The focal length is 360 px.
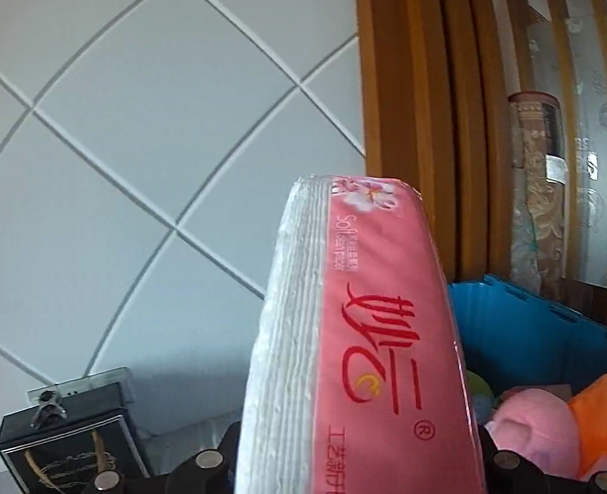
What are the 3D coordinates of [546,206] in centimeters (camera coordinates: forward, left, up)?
(98.5, -79.8, 16.5)

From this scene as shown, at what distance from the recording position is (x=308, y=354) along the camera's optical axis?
8.4 cm

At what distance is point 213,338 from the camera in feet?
2.371

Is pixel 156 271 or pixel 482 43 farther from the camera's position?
pixel 482 43

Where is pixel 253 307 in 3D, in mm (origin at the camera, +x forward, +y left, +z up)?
(759, 110, -129)

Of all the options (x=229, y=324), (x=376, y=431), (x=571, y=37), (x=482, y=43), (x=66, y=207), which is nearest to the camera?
(x=376, y=431)

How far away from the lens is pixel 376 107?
2.388ft

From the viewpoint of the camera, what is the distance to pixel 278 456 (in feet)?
0.213

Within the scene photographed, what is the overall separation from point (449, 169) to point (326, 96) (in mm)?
340

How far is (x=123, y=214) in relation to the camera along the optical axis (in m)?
0.621

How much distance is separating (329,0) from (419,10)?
22.5 centimetres

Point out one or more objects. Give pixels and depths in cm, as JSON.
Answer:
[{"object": "pink tissue pack", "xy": [361, 373], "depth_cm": 7.9}, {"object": "black box", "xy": [67, 448], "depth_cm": 41.8}, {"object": "blue crate", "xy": [558, 327], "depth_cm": 39.9}]

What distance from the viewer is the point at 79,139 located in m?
0.564

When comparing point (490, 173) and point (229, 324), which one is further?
point (490, 173)

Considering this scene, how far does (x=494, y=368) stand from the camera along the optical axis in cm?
53.8

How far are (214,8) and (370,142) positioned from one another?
1.572 ft

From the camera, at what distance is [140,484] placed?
0.218ft

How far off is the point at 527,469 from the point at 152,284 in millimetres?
697
